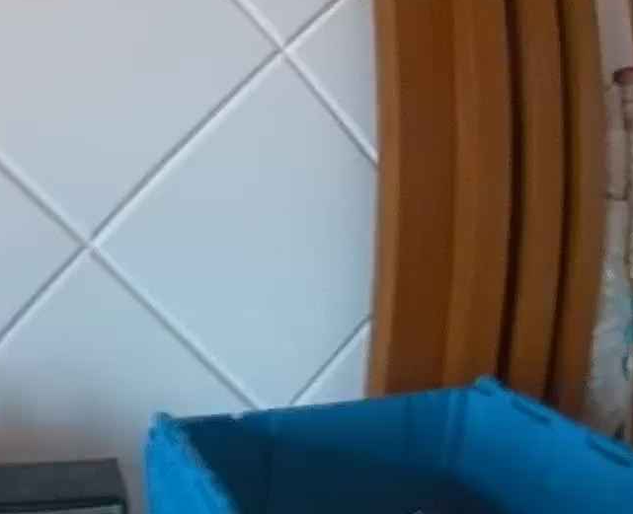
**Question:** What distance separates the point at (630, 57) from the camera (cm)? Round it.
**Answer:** 137 cm

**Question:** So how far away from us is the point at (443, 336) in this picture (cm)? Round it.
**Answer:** 95 cm

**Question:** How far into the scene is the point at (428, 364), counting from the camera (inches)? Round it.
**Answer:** 37 in

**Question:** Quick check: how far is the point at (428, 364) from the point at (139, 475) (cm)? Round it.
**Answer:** 48 cm

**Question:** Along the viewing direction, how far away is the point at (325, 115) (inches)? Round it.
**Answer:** 37 in

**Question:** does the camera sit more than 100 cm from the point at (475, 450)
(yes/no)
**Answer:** No

